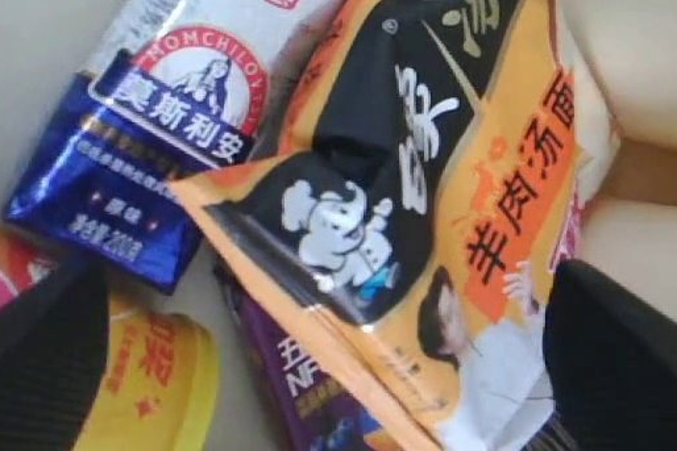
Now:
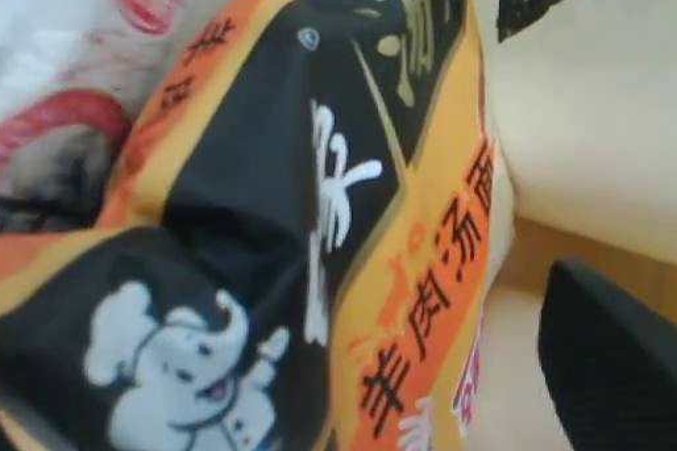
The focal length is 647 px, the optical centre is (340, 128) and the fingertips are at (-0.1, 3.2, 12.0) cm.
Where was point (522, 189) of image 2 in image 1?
[618, 109]
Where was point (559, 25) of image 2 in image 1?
out of view
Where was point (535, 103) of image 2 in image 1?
[626, 34]
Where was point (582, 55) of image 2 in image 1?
out of view
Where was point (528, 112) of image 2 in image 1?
[621, 42]
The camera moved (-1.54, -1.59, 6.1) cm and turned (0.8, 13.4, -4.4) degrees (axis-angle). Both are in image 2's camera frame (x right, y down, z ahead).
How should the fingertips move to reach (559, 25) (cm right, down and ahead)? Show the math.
In image 1: out of view, so can't triangulate
Depth by eye ≈ 18.1 cm
Right of the camera = (x - centre x) * depth / focal length = (559 - 340) * 18.1 / 647 = 6.1 cm
Down from the camera = (y - centre y) * depth / focal length = (25 - 128) * 18.1 / 647 = -2.9 cm
Offset = (right, down, depth) - fingertips = (6.1, -2.9, 18.1) - (-0.1, 3.2, 12.0) = (6.2, -6.1, 6.1) cm
Would closing now pinch that exact spot? no
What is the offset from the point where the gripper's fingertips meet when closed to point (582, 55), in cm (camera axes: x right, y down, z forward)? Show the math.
In image 1: out of view, so can't triangulate
Depth by eye ≈ 17.4 cm
Right of the camera = (x - centre x) * depth / focal length = (582 - 340) * 17.4 / 647 = 6.5 cm
Down from the camera = (y - centre y) * depth / focal length = (55 - 128) * 17.4 / 647 = -2.0 cm
Offset = (right, down, depth) - fingertips = (6.5, -2.0, 17.4) - (-0.1, 3.2, 12.0) = (6.6, -5.2, 5.4) cm
Would closing now pinch that exact spot? no
